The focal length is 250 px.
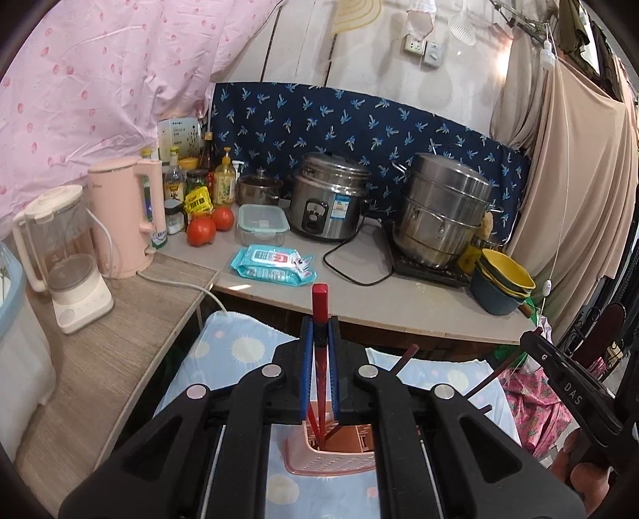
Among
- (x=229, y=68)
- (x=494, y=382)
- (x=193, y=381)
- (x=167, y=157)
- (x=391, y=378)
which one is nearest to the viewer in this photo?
(x=391, y=378)

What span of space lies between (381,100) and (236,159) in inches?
26.12

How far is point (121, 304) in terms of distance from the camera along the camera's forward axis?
13.97 inches

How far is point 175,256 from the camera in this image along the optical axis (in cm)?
56.3

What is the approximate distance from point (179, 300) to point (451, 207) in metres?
0.695

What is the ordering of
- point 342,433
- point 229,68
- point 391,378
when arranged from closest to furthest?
point 391,378, point 342,433, point 229,68

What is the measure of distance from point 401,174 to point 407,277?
1.537 feet

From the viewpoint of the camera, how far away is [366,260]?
0.759 meters

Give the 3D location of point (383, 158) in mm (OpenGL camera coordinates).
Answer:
(252, 400, -899)

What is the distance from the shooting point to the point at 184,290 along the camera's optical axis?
0.441 m

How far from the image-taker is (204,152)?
0.790 meters

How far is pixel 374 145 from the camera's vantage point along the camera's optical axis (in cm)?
87.5

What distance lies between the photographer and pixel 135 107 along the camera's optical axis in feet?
1.513

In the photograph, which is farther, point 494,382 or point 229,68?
point 229,68

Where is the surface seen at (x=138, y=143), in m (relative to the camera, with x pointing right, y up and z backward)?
(-0.571, 0.362, -0.551)

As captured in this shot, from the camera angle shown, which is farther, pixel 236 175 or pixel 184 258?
pixel 236 175

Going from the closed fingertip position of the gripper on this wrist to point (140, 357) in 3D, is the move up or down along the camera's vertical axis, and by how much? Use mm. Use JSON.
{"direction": "down", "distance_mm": 119}

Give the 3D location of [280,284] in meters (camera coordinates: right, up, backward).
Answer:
(-0.093, -0.059, -0.572)

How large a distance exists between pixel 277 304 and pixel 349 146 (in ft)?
2.243

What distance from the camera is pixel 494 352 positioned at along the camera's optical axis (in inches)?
29.54

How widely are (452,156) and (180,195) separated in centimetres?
103.9

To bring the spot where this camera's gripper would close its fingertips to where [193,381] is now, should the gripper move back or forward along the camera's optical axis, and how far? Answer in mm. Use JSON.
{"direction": "forward", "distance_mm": 191}

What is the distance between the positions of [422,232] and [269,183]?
0.570 m

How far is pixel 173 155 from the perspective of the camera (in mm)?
622

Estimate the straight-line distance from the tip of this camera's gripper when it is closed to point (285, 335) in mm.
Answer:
368

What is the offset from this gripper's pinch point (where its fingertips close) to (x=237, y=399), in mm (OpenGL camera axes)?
(-24, -6, 70)

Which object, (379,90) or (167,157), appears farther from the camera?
(379,90)
